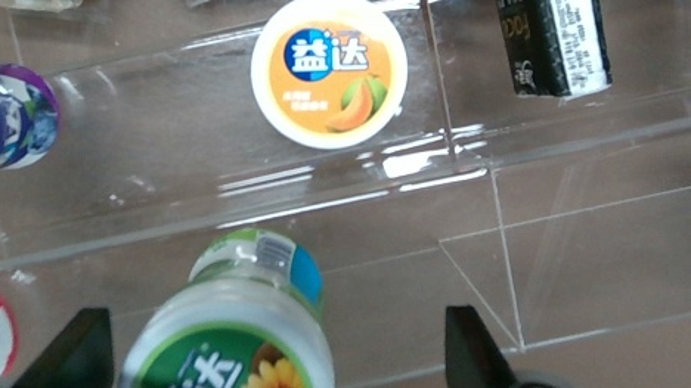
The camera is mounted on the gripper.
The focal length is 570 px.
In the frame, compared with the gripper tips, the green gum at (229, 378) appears lower.
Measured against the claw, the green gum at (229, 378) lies left.
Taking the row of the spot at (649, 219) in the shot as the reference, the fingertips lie below it.
